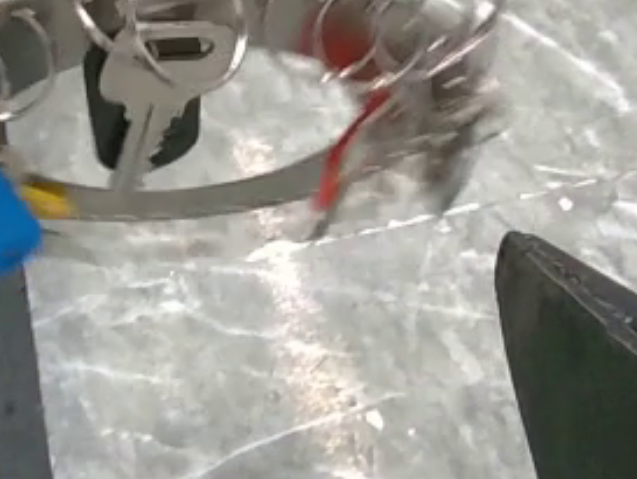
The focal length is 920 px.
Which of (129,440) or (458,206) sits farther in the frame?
(458,206)

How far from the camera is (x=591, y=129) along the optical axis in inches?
18.47

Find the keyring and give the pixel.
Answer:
(199, 197)

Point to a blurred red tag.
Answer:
(332, 176)

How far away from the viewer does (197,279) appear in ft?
1.362

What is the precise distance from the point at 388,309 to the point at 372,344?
0.018m

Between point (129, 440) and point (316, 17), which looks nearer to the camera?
point (316, 17)

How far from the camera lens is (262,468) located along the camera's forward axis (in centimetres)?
38.3

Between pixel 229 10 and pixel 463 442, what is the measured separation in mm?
281

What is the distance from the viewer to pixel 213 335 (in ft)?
1.328

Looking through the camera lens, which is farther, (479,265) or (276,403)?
(479,265)

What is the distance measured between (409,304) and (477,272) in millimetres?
36

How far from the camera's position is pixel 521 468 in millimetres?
392

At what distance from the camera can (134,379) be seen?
1.290ft

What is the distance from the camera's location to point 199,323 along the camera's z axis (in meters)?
0.406

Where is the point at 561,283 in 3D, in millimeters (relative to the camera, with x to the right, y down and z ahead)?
(31, 6, 123)

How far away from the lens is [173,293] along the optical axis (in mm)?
411

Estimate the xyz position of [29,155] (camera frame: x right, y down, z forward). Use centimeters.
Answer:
(-14.0, -4.1, 43.5)

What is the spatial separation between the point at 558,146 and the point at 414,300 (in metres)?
0.115

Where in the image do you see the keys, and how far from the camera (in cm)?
(141, 94), 15.9 cm
